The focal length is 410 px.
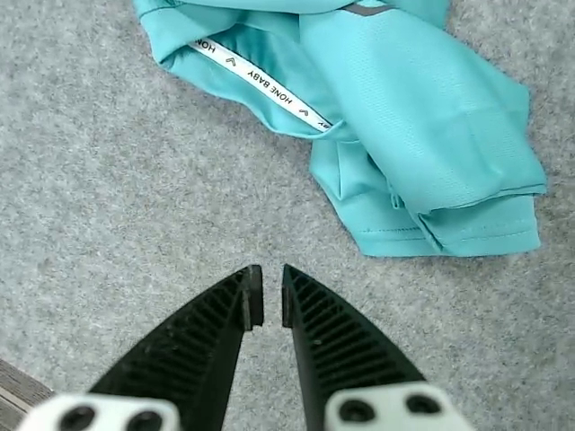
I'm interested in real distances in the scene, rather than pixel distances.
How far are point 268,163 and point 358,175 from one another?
0.189ft

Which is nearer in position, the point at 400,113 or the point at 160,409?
the point at 160,409

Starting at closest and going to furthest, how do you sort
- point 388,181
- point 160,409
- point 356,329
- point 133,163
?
1. point 160,409
2. point 356,329
3. point 388,181
4. point 133,163

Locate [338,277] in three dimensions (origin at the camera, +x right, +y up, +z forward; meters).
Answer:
(0.039, -0.041, 0.259)

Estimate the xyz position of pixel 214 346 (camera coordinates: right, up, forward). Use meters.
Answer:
(-0.014, -0.031, 0.094)

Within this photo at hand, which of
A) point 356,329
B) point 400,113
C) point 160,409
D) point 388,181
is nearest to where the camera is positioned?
point 160,409

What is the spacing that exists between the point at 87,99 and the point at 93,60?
0.075 ft

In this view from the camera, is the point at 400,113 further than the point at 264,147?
No

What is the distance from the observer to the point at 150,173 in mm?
254

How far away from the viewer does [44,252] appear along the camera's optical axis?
0.269m

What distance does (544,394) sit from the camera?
0.266 meters

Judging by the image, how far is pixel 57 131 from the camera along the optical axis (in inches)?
9.92

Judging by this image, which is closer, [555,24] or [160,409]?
[160,409]

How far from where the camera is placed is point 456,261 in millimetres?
254

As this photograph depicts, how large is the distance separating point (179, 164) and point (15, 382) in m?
0.203

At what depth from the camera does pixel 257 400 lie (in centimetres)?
28.1

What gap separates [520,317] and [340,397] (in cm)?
23.6

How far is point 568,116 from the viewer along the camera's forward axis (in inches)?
9.15

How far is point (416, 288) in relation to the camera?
258mm

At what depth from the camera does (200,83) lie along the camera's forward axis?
8.31 inches

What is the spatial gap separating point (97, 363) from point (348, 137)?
22.9 centimetres

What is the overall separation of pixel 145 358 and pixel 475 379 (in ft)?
0.826

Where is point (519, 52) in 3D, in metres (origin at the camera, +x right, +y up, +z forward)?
(0.135, 0.088, 0.227)
